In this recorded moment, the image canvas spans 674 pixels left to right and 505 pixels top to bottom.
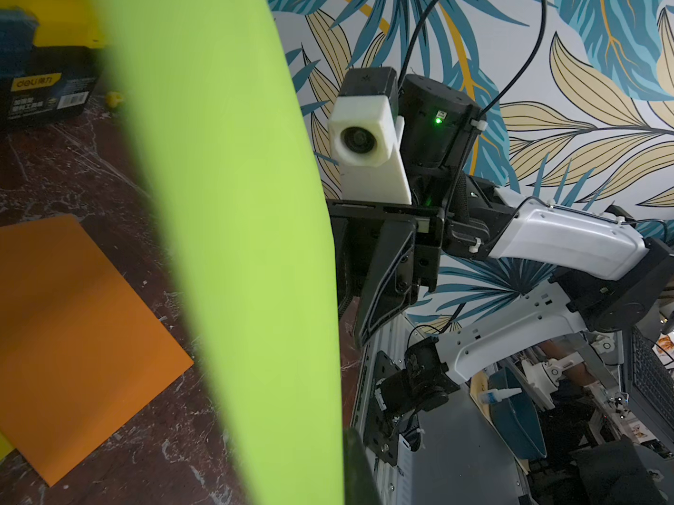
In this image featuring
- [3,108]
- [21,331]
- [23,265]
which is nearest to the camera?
[21,331]

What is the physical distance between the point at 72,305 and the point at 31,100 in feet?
0.709

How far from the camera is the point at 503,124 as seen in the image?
25.14 inches

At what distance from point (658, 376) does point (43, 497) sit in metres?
1.058

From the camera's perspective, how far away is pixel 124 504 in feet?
0.863

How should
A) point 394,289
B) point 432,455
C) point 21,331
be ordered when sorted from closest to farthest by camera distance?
1. point 394,289
2. point 21,331
3. point 432,455

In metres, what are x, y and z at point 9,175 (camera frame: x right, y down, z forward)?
(-0.347, -0.077, 0.344)

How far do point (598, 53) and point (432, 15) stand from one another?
0.972ft

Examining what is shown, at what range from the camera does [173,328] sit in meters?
0.380

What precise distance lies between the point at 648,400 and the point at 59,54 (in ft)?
3.530

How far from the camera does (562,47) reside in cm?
57.0

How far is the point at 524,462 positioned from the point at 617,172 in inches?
29.16

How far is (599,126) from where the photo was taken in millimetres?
604

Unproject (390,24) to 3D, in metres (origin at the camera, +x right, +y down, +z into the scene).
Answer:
(0.102, -0.407, 0.619)

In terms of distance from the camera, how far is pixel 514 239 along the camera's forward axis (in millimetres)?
325

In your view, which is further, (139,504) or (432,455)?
(432,455)

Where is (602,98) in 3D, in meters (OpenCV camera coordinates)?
(0.488, -0.265, 0.586)

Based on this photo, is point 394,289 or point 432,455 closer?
point 394,289

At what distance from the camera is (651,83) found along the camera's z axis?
561mm

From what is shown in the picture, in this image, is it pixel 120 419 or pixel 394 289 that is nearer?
pixel 394 289

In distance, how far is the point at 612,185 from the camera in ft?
2.095

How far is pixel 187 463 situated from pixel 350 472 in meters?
0.319

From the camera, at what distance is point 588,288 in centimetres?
40.5
